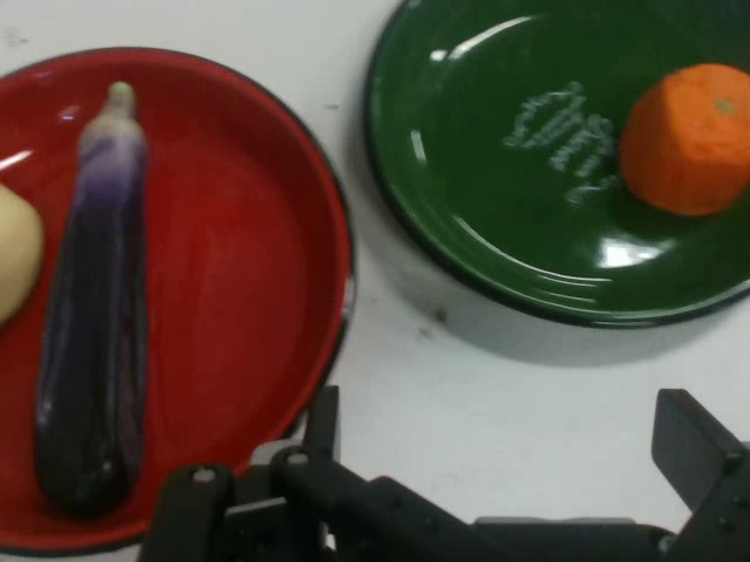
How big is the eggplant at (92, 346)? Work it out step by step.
Real span ≈ 19.5 cm
Endpoints: (85, 518), (104, 106)
Span in the image = √((104 - 85)² + (518 - 106)²) = 412 px
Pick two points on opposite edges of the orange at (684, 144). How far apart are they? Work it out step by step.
Real span ≈ 6.7 cm
Endpoints: (684, 68), (684, 214)
Span in the image = 214 - 68 = 146 px
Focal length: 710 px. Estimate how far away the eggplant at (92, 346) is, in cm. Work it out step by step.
Distance from the camera = focal length · real span / span in the image = 710 · 19.5 / 412 = 33.6 cm
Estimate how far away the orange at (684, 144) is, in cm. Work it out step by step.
Distance from the camera = focal length · real span / span in the image = 710 · 6.7 / 146 = 32.6 cm
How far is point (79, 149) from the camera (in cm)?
34.8
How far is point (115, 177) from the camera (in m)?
0.341
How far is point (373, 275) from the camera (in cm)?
34.4
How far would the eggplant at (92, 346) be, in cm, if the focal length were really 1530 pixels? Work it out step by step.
Distance from the camera = focal length · real span / span in the image = 1530 · 19.5 / 412 = 72.4 cm
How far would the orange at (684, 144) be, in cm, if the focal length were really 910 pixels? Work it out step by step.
Distance from the camera = focal length · real span / span in the image = 910 · 6.7 / 146 = 41.8 cm
